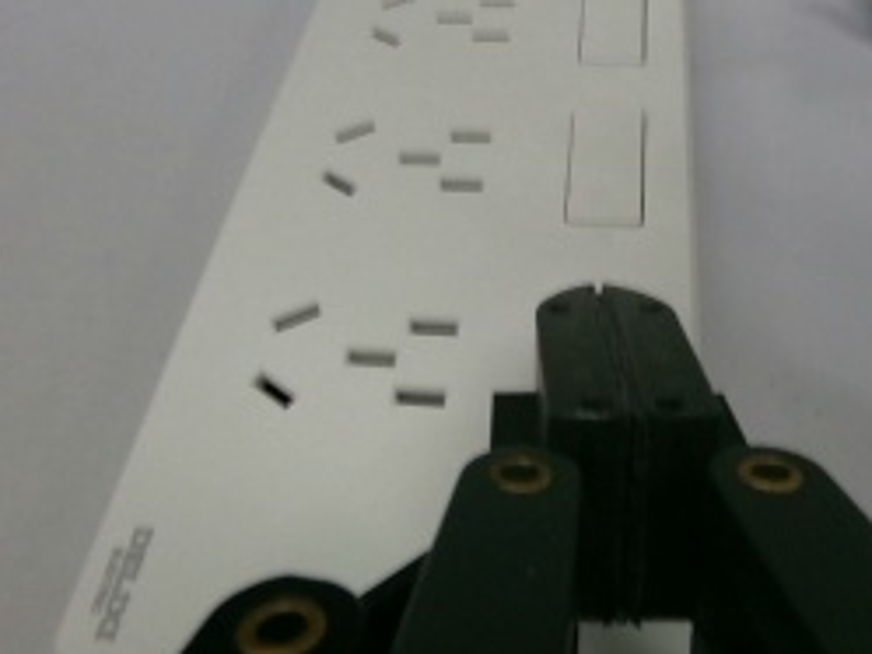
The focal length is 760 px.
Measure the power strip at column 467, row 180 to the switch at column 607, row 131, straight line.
0.029m.

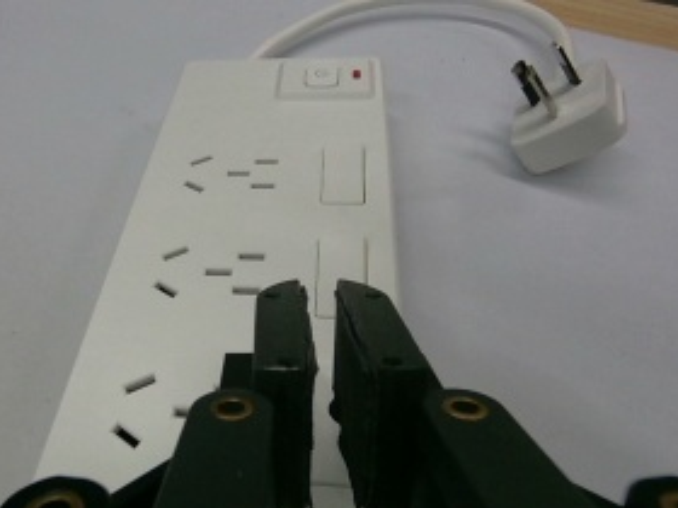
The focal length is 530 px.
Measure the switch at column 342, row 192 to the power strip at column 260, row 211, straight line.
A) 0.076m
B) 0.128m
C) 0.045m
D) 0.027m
D

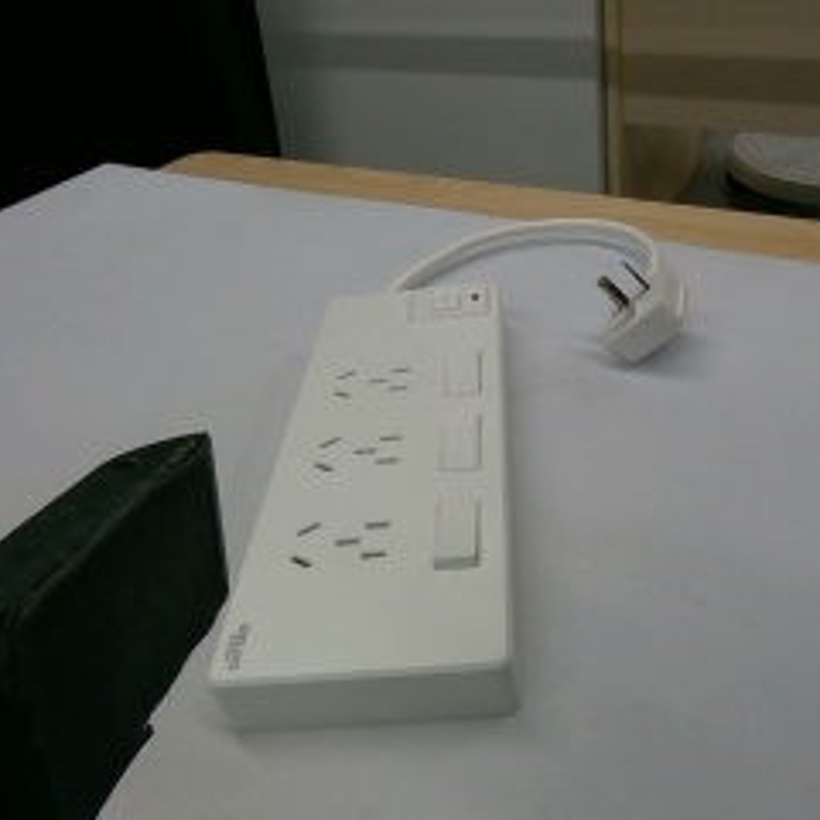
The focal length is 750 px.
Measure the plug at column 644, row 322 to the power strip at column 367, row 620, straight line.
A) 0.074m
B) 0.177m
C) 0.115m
B

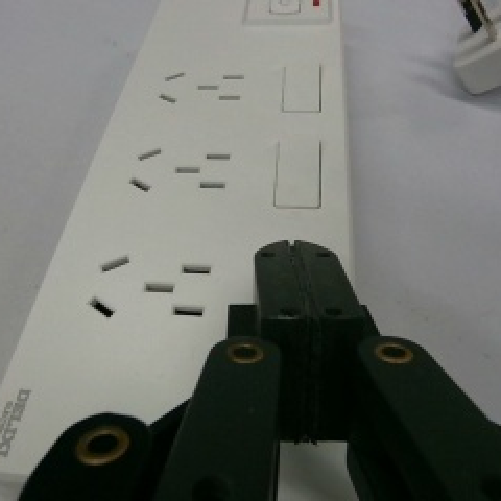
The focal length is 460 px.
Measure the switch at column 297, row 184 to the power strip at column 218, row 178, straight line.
0.025m.

